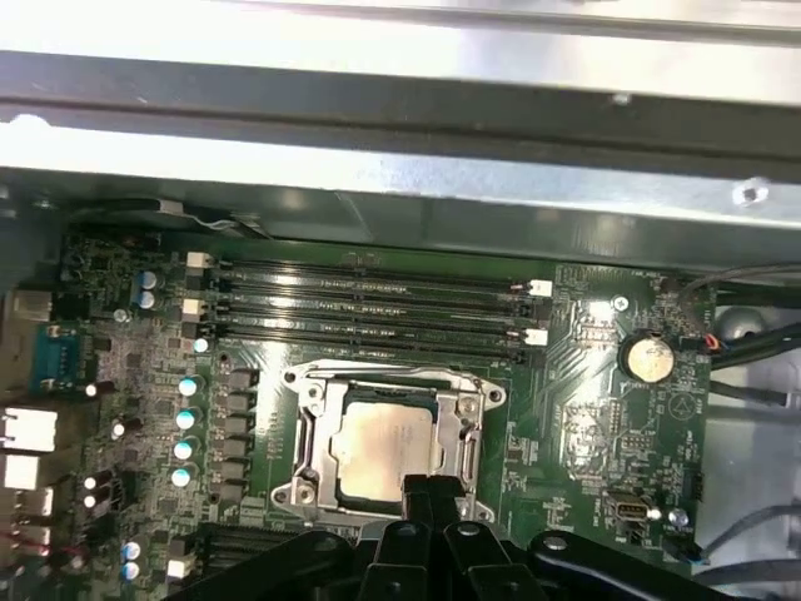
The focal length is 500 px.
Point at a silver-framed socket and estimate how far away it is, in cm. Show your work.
Pixel: (313, 427)
Edges: (296, 440), (479, 453)
Size in the image = sqrt((479 - 296)^2 + (453 - 440)^2) = 183 px
True size: about 8.4 cm
Depth = focal length * true size / size in the image = 500 * 8.4 / 183 = 23.0 cm
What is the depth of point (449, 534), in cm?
11.5
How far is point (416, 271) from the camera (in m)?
0.228
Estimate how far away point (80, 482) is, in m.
0.233
